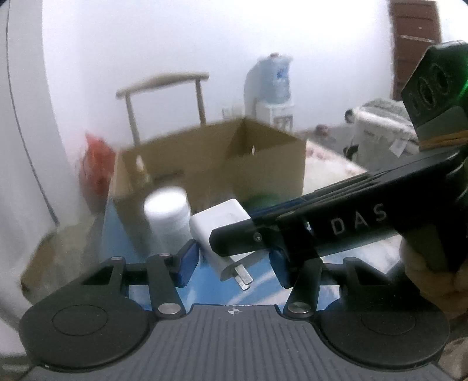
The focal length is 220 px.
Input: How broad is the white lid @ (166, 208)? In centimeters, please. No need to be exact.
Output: 5 centimeters
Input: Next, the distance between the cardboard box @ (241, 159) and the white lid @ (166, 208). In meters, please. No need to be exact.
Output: 0.12 meters
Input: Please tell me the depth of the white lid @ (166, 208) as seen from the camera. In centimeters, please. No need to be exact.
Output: 24 centimeters
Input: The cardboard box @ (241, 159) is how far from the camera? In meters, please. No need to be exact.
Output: 0.30 meters
